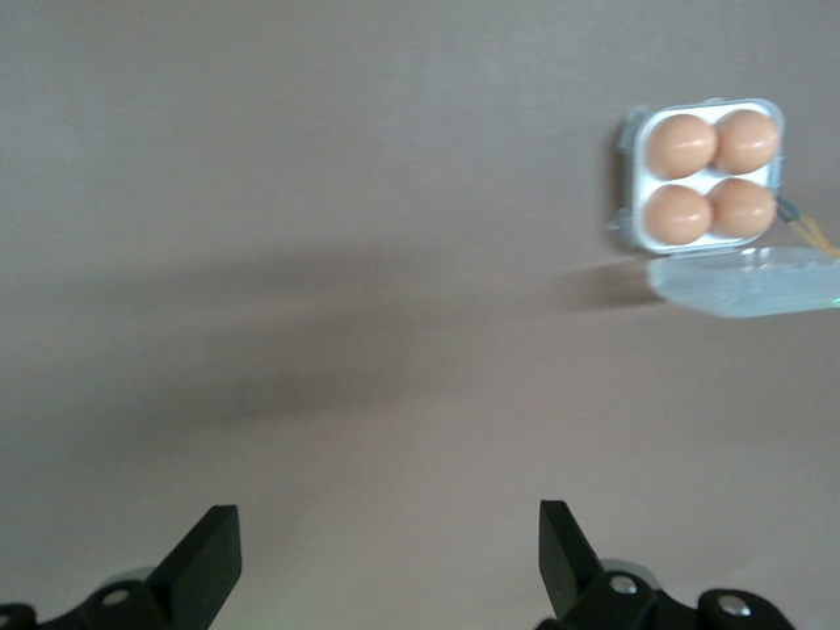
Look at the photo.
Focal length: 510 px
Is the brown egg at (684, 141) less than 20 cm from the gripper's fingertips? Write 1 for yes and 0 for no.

0

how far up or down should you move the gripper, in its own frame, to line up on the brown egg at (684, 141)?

up: 16.4 cm

